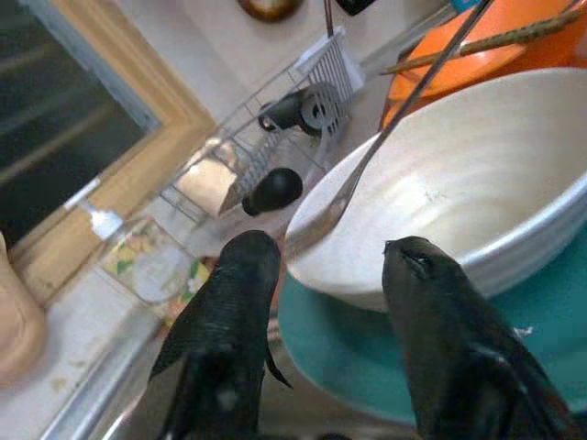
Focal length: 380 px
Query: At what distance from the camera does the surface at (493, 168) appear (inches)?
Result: 8in
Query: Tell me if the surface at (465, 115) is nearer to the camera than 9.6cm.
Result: no
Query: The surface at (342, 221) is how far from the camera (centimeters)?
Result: 25cm
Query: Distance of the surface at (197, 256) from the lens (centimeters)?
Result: 53cm
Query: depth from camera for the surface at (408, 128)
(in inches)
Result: 10in
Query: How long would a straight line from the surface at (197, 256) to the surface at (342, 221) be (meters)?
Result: 0.33m
